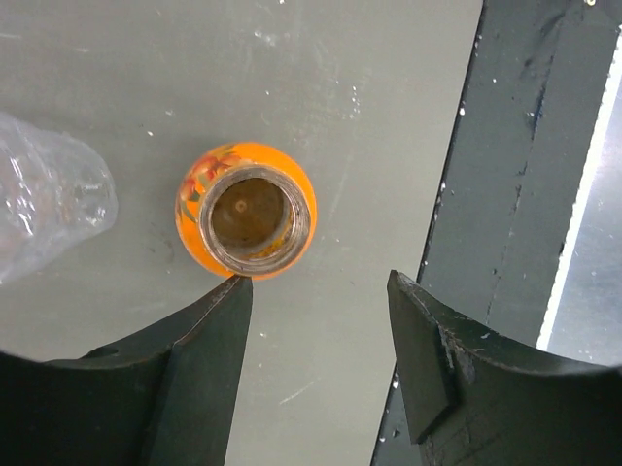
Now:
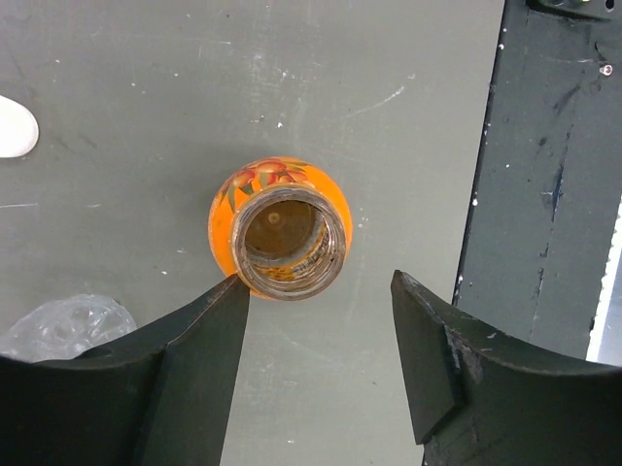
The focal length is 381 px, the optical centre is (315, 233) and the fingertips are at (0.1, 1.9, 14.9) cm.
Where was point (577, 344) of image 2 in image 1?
[547, 267]
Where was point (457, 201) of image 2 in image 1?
[445, 107]
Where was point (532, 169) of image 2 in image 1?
[516, 87]
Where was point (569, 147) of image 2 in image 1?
[551, 70]
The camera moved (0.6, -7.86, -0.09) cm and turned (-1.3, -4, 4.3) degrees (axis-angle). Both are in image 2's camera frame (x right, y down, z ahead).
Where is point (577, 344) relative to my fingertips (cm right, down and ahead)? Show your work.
In image 1: (547, 267)
Lens distortion: small
Without the rotation = (547, 267) rotated by (1.3, 4, -4.3) degrees = (586, 240)
Shift in y = 240 - 344 = -104 px
Pixels from centre = 240 - 233 = 7 px
Depth = (focal length · move down - pixels from centre · move ahead) / shift = (381 · (-7.86) - 7 · (-0.09)) / (-104) = (-2994.66 - (-0.63)) / (-104) = -2994.03 / (-104) = 28.8 cm
Right of the camera ≈ 20.1 cm
Down from the camera ≈ 8.5 cm
From the fingertips = (right, down, depth) - fingertips = (20.1, 8.5, 28.8) - (0.1, 1.9, 14.9) = (20.0, 6.6, 13.9) cm
Between the fingers? no
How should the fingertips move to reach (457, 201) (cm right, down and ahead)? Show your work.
In image 1: (445, 107)
Lens distortion: small
Without the rotation = (445, 107) rotated by (1.3, 4, -4.3) degrees = (466, 83)
Shift in y = 83 - 201 = -118 px
Pixels from centre = 83 - 233 = -150 px
Depth = (focal length · move down - pixels from centre · move ahead) / shift = (381 · (-7.86) - (-150) · (-0.09)) / (-118) = (-2994.66 - 13.5) / (-118) = -3008.16 / (-118) = 25.5 cm
Right of the camera = (x - centre x) · depth / focal length = (457 - 315) · 25.5 / 381 = 9.5 cm
Down from the camera = (y - centre y) · depth / focal length = (201 - 233) · 25.5 / 381 = -2.1 cm
From the fingertips = (right, down, depth) - fingertips = (9.5, -2.1, 25.5) - (0.1, 1.9, 14.9) = (9.4, -4.0, 10.6) cm
Between the fingers? no
